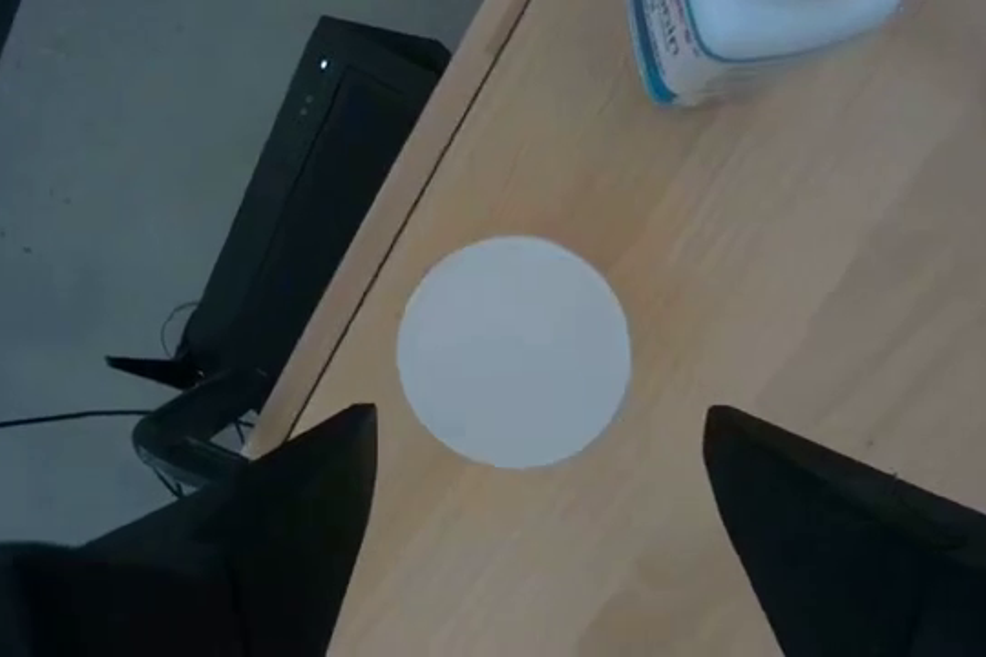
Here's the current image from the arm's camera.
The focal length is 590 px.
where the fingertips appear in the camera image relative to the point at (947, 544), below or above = above
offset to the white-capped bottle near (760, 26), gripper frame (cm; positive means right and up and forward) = (3, 7, 1)
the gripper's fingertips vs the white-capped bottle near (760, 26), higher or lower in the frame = lower
